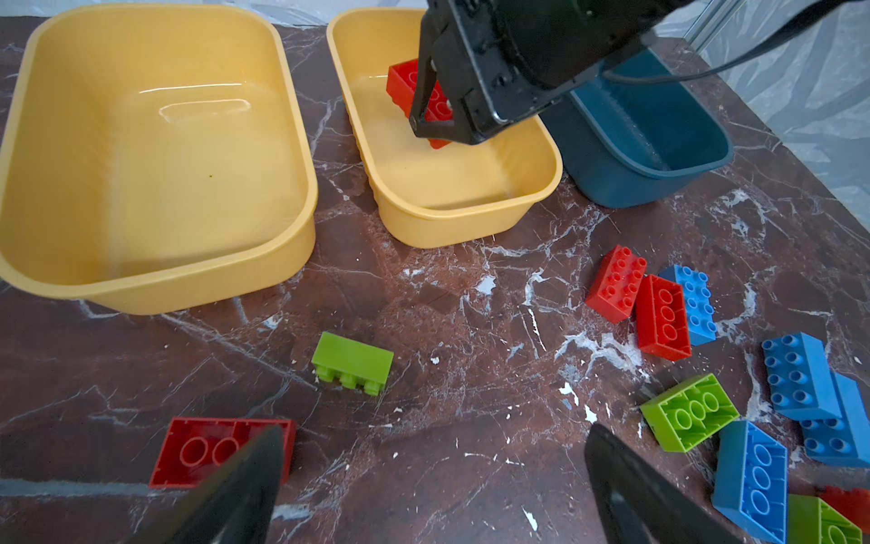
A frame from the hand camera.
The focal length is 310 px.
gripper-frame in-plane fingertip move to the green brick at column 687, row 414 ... 19.2 centimeters right and 10.6 centimeters down
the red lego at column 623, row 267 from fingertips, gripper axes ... 17.6 centimeters right, 3.5 centimeters down and 18.7 centimeters forward
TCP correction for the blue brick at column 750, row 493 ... 22.2 centimeters right and 13.7 centimeters down
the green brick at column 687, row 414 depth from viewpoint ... 22.9 centimeters
